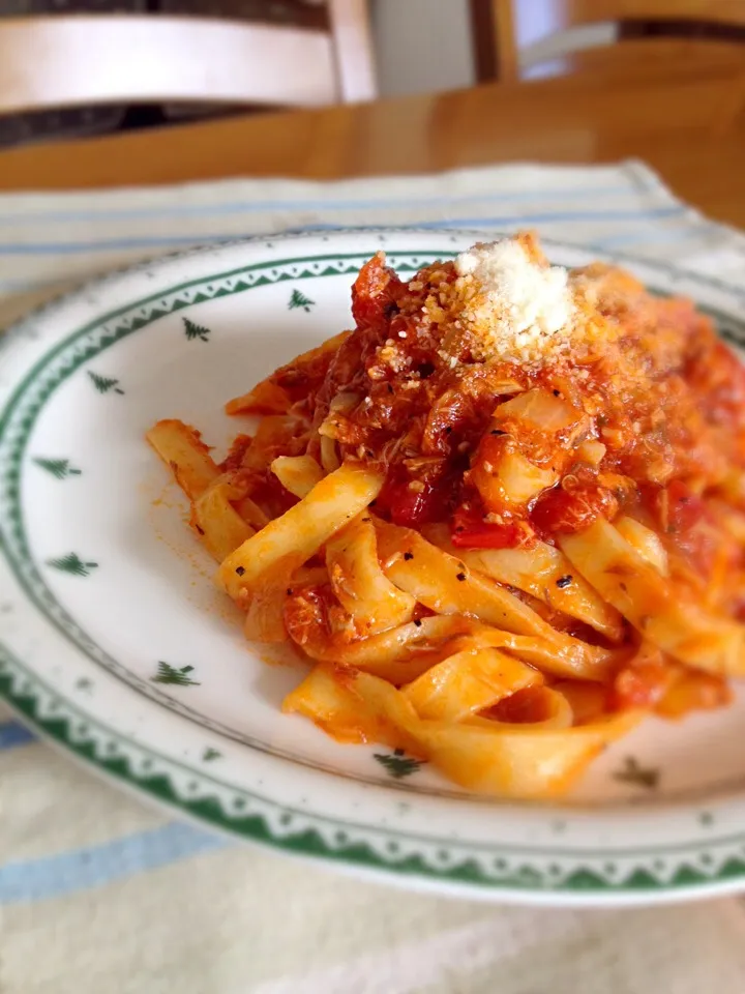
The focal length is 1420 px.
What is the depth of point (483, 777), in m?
0.329
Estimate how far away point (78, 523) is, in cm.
38.8
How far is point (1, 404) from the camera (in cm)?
40.5
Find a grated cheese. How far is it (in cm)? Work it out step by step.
Pixel: (515, 302)
Opposite edges: (468, 251), (560, 351)
Span in pixels = sqrt((560 - 468)^2 + (351 - 251)^2) = 136 px
Actual span ≈ 3.4 cm
Depth = focal length * actual span / span in pixels = 1420 * 3.4 / 136 = 35.5 cm
